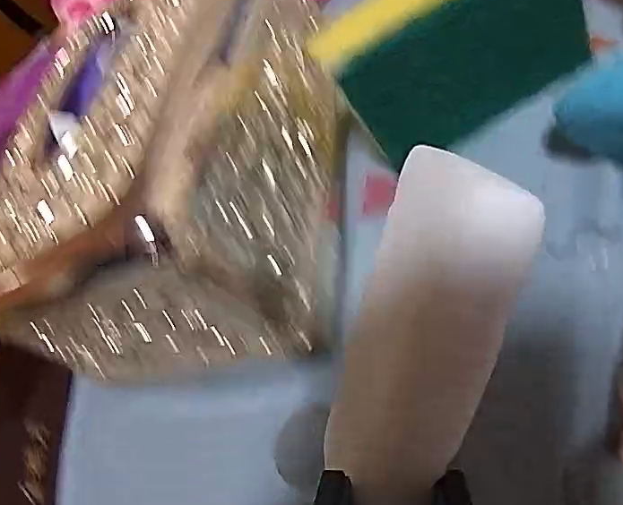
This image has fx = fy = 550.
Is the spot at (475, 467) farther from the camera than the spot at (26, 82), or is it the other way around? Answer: spot at (26, 82)
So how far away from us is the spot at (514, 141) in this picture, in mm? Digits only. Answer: 205
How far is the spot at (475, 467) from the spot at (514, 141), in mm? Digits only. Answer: 126
